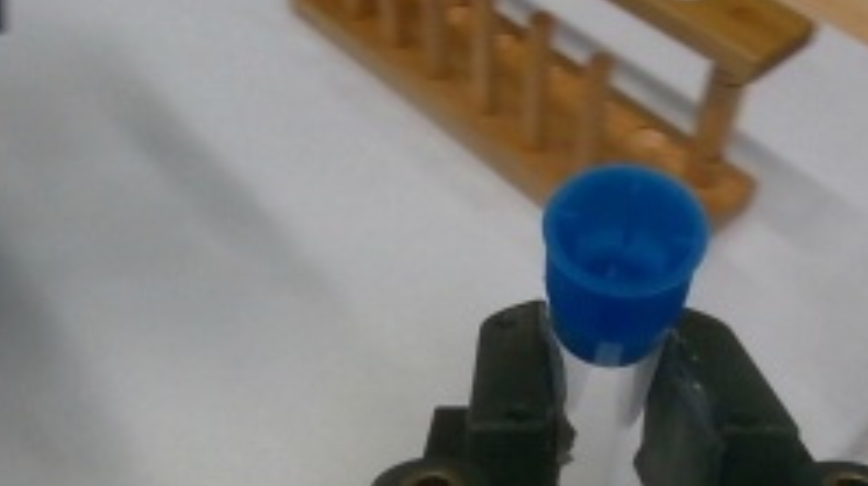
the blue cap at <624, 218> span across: 1.5 centimetres
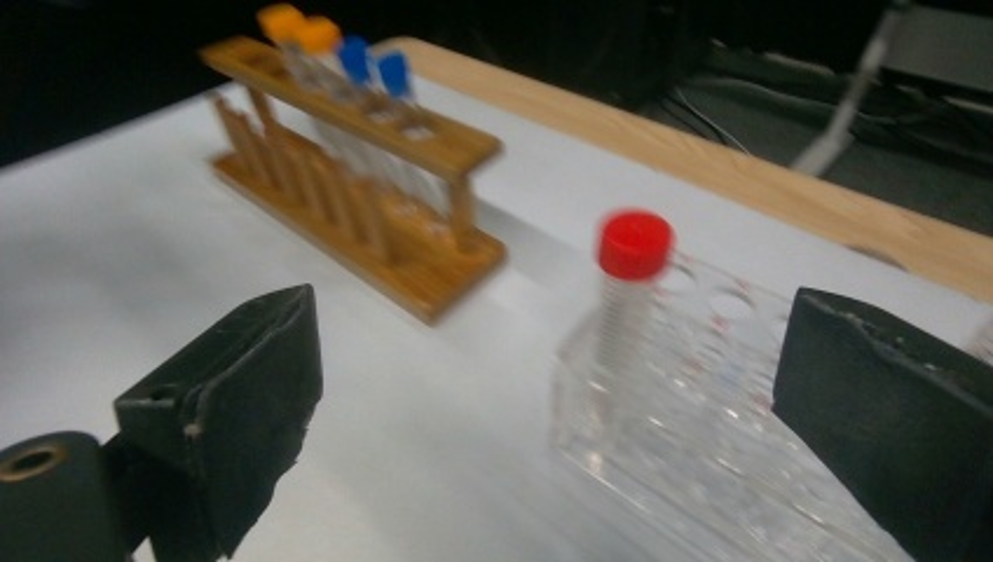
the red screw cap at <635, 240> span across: 1.9 centimetres
